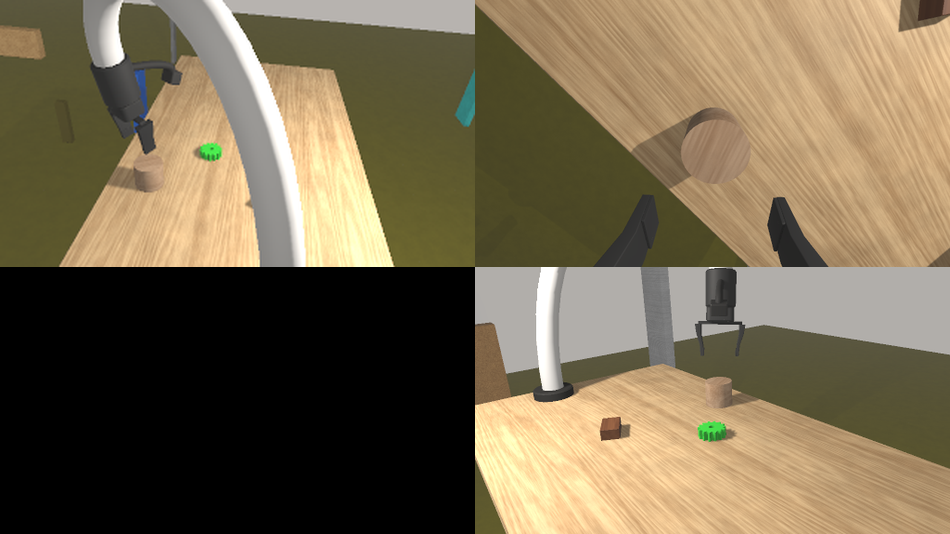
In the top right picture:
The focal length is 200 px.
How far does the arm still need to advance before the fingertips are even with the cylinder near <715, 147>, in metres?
0.053
